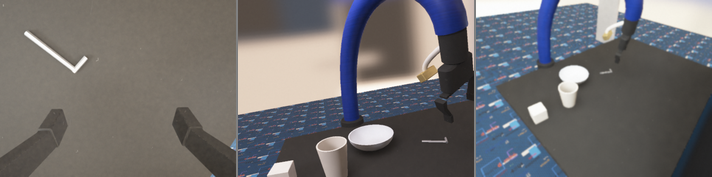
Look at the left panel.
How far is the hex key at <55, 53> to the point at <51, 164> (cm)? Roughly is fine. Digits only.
18
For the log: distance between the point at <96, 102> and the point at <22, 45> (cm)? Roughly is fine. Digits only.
11
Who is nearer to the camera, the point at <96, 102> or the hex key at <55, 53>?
hex key at <55, 53>
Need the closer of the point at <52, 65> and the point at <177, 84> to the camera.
point at <52, 65>
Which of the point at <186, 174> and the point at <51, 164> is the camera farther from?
point at <186, 174>
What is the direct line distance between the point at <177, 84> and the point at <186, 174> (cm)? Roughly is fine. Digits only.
31
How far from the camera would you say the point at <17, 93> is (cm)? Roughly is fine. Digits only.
16
